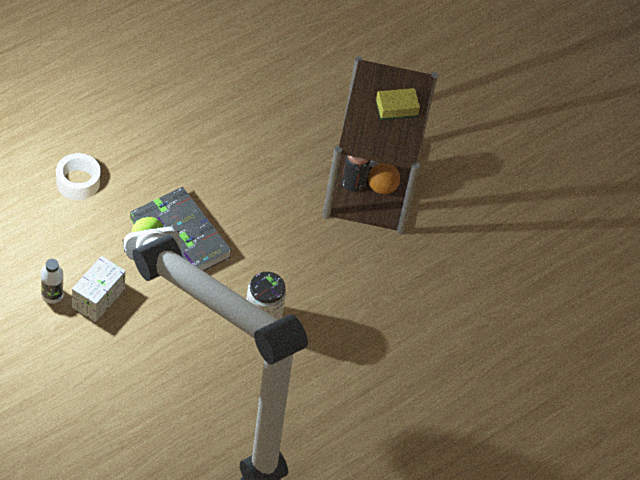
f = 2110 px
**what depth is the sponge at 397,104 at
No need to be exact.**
16 ft

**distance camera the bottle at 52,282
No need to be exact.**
16 ft

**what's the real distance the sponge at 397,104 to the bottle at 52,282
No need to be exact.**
3 ft

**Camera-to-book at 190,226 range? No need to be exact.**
16 ft

